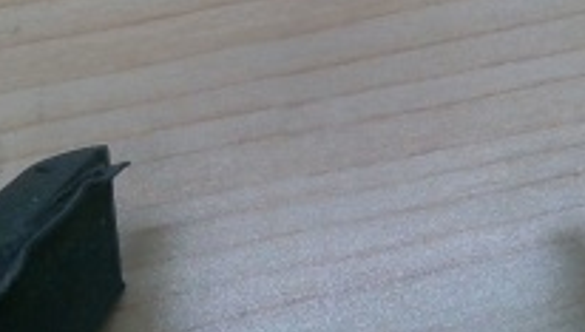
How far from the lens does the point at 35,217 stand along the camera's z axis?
0.231ft

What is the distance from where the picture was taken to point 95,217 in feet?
0.27

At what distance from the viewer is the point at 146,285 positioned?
4.16 inches

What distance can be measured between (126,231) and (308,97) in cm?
4.2

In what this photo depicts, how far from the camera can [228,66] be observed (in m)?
0.12

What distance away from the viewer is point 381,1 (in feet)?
0.42

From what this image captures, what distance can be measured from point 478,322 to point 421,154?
31 mm

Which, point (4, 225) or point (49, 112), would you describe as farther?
point (49, 112)

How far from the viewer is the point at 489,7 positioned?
129mm

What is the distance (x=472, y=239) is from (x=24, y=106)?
3.48 inches

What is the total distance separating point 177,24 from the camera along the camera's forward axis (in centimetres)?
12.8

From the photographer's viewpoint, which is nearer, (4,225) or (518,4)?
(4,225)

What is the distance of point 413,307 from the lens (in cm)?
10.3

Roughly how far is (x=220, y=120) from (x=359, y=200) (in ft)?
0.10

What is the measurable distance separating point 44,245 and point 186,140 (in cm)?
5.0

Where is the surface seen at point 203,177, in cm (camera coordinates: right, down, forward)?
(-1.6, 0.2, 11.4)

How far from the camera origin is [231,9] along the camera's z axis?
0.13 metres

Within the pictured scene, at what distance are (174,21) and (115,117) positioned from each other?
0.03 m

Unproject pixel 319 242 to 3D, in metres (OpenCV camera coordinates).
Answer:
(0.005, 0.013, 0.108)

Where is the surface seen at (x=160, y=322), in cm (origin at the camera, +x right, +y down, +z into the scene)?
(-2.2, 2.6, 10.3)

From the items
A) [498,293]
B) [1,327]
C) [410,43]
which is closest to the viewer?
[1,327]

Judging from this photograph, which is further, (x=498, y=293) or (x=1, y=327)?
(x=498, y=293)

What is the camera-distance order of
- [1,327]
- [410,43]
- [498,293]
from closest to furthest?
[1,327], [498,293], [410,43]
